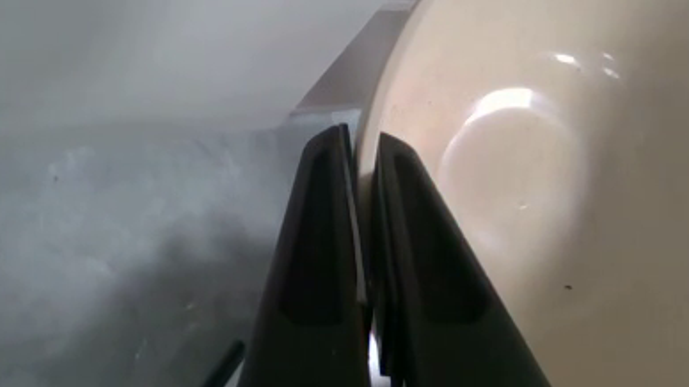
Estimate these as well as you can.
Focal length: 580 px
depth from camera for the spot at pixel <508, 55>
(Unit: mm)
160 mm

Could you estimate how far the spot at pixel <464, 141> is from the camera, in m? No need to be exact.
0.17 m

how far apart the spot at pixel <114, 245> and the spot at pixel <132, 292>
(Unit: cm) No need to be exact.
7 cm

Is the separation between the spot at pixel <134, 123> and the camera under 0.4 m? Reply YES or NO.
NO

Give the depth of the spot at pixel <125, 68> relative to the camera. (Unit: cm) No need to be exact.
47 cm

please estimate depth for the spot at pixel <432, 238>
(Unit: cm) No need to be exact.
9 cm

